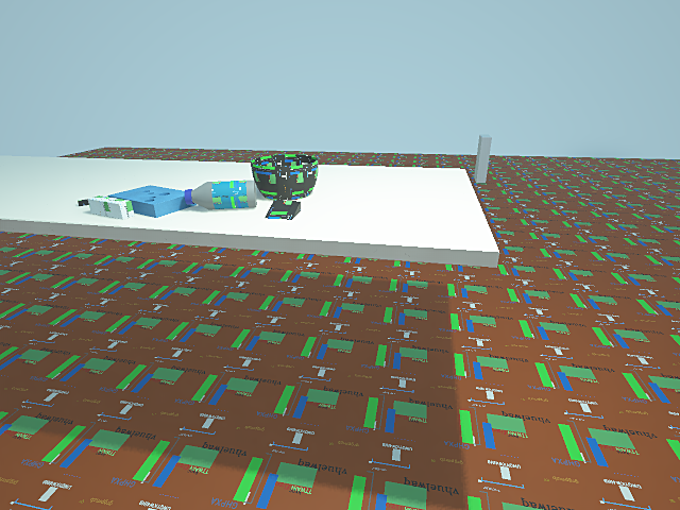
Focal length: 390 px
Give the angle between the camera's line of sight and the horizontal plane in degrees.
24 deg

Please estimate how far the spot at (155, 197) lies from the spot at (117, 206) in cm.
7.8 cm

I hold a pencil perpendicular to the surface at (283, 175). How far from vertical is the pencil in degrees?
86 deg

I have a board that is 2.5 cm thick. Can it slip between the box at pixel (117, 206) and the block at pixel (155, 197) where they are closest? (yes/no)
no

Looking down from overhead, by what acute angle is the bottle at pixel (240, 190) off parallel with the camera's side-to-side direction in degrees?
8 deg

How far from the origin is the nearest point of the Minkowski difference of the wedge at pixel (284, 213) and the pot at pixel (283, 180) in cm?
5.1 cm

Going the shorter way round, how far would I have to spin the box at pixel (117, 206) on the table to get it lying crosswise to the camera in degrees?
26 deg

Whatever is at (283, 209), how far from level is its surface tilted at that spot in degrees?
19 deg

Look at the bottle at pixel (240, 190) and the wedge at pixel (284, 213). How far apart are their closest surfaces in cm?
3.5 cm

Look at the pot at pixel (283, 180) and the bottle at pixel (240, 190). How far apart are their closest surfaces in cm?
1.9 cm

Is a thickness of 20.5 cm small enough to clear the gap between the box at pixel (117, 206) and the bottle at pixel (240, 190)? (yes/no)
no

